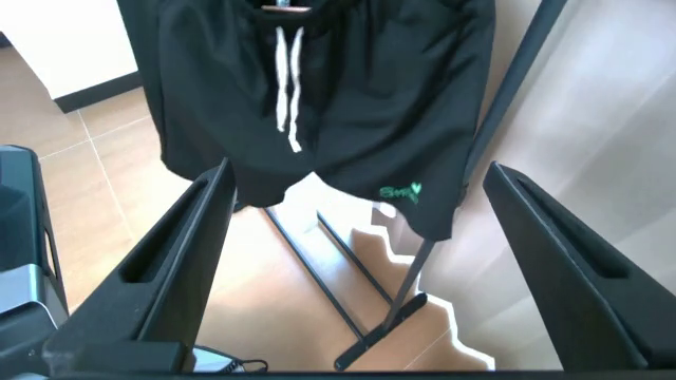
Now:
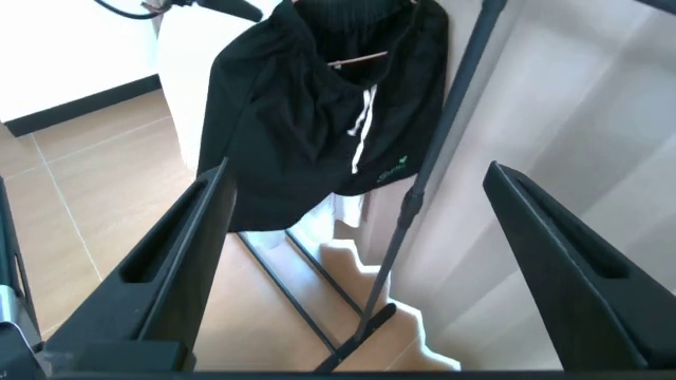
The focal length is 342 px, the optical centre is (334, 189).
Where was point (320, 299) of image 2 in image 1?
[350, 285]
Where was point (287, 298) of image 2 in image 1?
[316, 281]
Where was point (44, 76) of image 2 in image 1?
[89, 54]
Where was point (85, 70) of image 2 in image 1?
[126, 48]
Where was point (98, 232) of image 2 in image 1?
[137, 207]
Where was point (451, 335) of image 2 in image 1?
[487, 330]
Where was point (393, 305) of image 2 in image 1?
[423, 296]
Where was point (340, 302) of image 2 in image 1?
[370, 289]
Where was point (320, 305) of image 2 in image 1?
[349, 291]
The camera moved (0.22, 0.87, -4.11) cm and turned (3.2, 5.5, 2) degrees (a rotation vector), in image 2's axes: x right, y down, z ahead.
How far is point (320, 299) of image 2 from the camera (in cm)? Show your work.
Match in image 1: (350, 285)
Lens distortion: small
With the camera's turn undone = (350, 285) rotated by (-3.2, -5.5, -2) degrees = (321, 306)
Disparity in y = 306 - 299 = 7 px, too small to triangulate
Depth ≈ 129.6 cm
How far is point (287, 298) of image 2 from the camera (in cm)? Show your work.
Match in image 1: (316, 281)
Lens distortion: small
With the camera's turn undone = (316, 281) rotated by (-3.2, -5.5, -2) degrees = (286, 304)
Disparity in y = 304 - 298 = 6 px, too small to triangulate
Depth ≈ 128.2 cm
